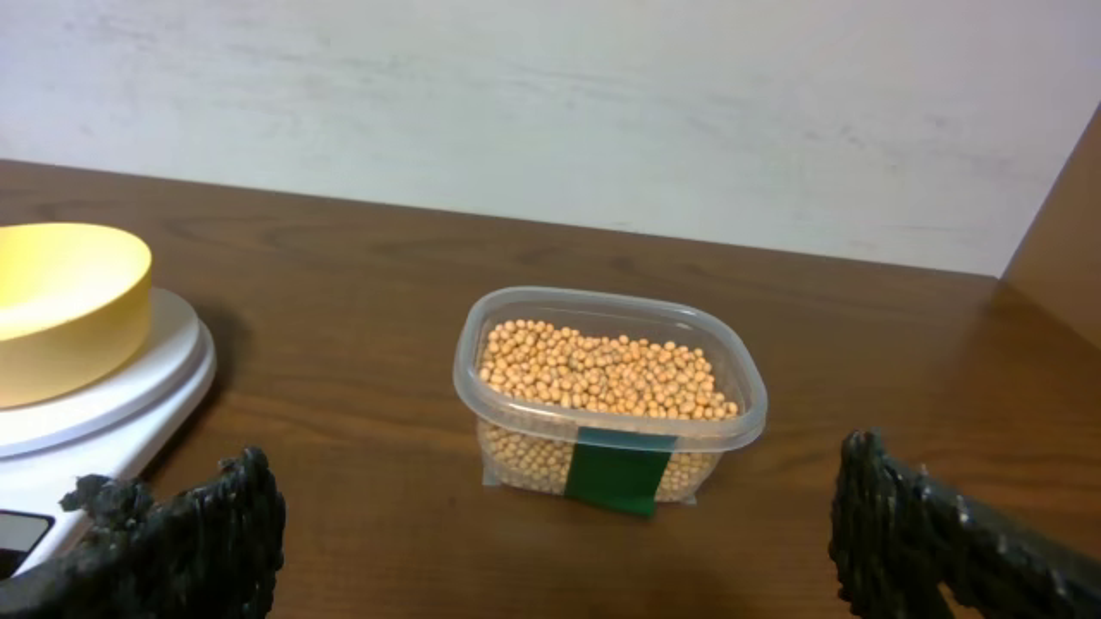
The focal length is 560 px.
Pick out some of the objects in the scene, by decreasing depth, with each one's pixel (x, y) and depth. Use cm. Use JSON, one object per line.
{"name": "yellow bowl", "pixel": [74, 298], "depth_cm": 31.9}
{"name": "clear plastic container", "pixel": [523, 446], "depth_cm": 27.7}
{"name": "white kitchen scale", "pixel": [114, 425], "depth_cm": 27.3}

